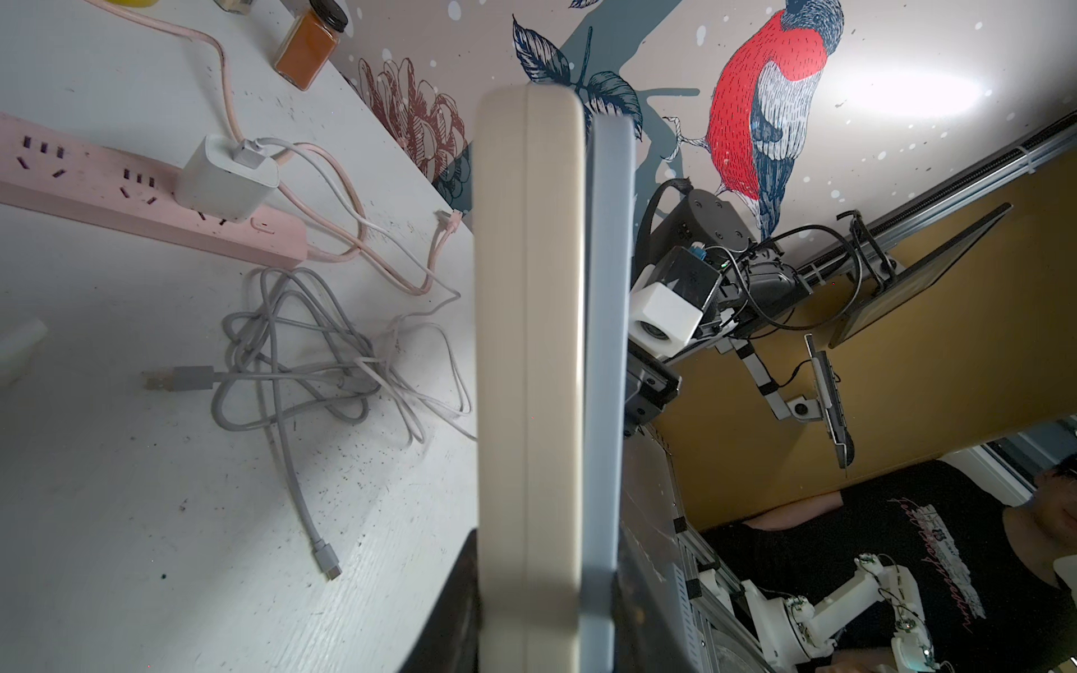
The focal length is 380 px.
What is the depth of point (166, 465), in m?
0.232
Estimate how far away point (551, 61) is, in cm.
65.0
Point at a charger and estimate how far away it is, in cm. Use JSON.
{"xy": [228, 178], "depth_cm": 27.0}
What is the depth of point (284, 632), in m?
0.238
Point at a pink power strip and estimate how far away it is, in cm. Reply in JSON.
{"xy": [116, 198], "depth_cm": 25.5}
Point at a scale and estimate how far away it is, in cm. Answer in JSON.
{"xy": [535, 349], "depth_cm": 6.1}
